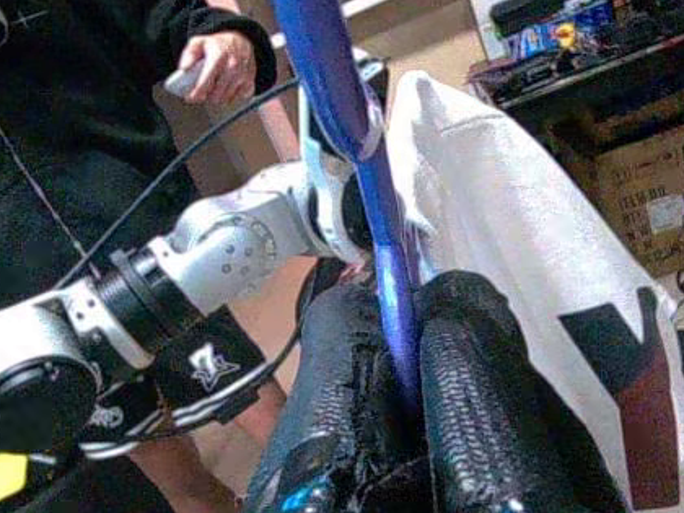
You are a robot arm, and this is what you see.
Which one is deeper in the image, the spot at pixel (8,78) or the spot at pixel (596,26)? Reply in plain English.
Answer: The spot at pixel (596,26) is further away.
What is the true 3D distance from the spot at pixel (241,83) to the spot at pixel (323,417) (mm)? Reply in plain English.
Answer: I'd say 819 mm.
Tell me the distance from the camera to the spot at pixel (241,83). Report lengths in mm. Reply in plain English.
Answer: Maybe 840 mm.
